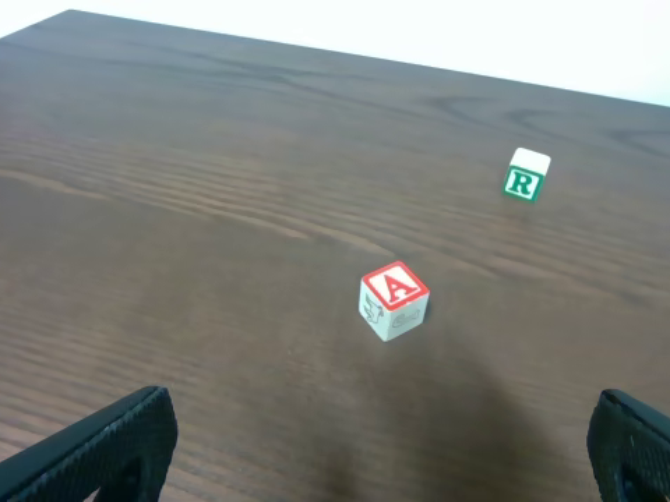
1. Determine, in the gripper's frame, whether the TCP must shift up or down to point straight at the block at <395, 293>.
Down.
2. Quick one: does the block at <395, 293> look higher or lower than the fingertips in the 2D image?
Higher.
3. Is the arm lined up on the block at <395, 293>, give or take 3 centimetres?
No.
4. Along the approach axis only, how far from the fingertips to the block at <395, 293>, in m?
0.154 metres.
